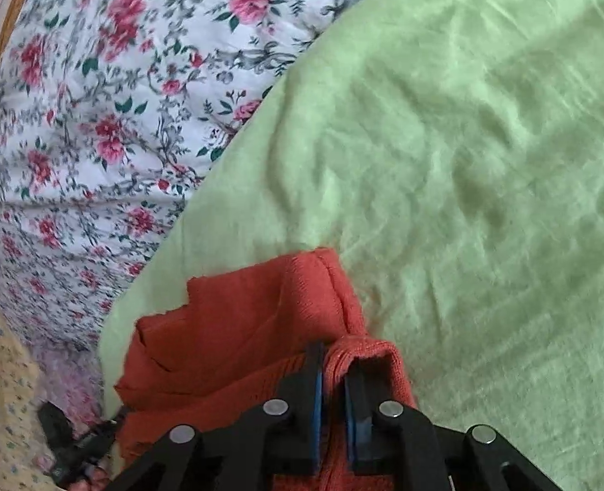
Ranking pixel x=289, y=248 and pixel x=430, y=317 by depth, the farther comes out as pixel x=289, y=248.
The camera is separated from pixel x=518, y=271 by 89 millimeters.
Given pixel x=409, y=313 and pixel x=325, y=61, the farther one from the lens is pixel x=325, y=61.
